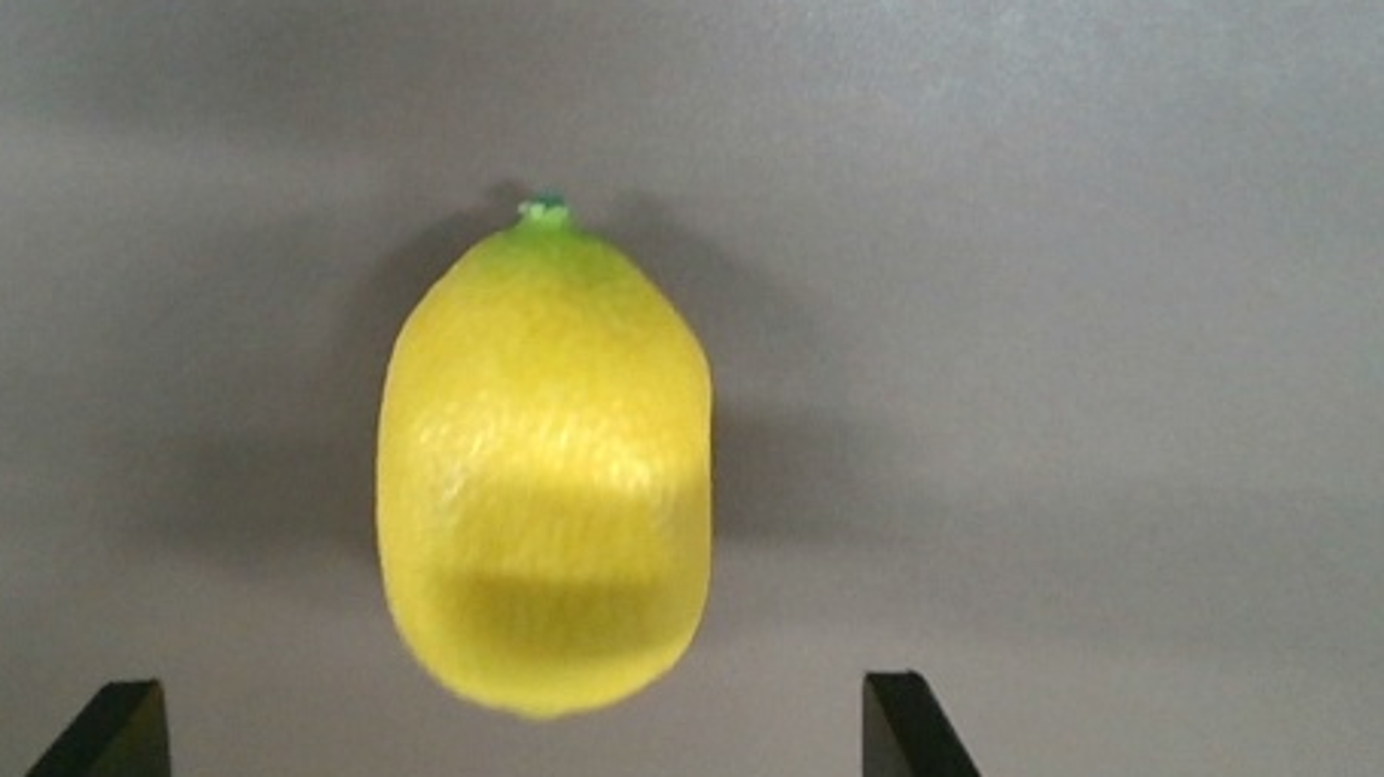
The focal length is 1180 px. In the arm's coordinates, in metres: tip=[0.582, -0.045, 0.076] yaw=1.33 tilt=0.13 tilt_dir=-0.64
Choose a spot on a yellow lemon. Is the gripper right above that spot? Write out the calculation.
Yellow lemon: at (544, 467)
Spot straight below the gripper: (529, 620)
Error right in the image ≈ 0.002 m
Error up in the image ≈ 0.024 m
Image right, in the arm's axes = (cos(yaw), sin(yaw)) = (cos(1.33), sin(1.33)) = (0.238, 0.971)
Image up, in the arm's axes = (-sin(yaw), cos(yaw)) = (-0.971, 0.238)
Move = error right × image right + error up × image up = 0.002 × (0.238, 0.971) + 0.024 × (-0.971, 0.238) = (-0.023, 0.008) m
Target = tip + move = (0.582, -0.045) + (-0.023, 0.008) = (0.559, -0.037) m
Length of the move = √((-0.023)² + 0.008²) = 0.024 m
Lined up (within 0.02 m)? 0.024 ≥ 0.02, so no
